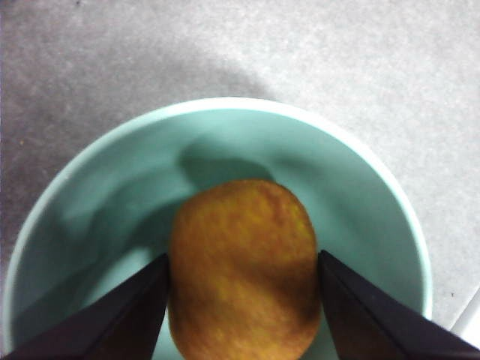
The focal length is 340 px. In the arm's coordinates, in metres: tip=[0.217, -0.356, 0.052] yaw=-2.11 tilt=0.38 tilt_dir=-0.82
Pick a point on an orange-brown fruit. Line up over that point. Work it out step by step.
Orange-brown fruit: at (244, 262)
Going straight down, the gripper lands at: (248, 262)
Gap right in the picture ≈ -0.004 m
Gap up in the picture ≈ 0.006 m
Picture right, in the arm's axes = (cos(yaw), sin(yaw)) = (cos(-2.11), sin(-2.11)) = (-0.513, -0.858)
Picture up, in the arm's axes = (-sin(yaw), cos(yaw)) = (0.858, -0.513)
Move = gap right * picture right + gap up * picture up = -0.004 * (-0.513, -0.858) + 0.006 * (0.858, -0.513) = (0.007, 0.000) m
New position = tip + move = (0.217, -0.356) + (0.007, 0.000) = (0.224, -0.356) m
Distance to move = sqrt(0.007^2 + 0.000^2) = 0.007 m
Lined up before moving (within 0.02 m)? 0.007 < 0.02, so yes
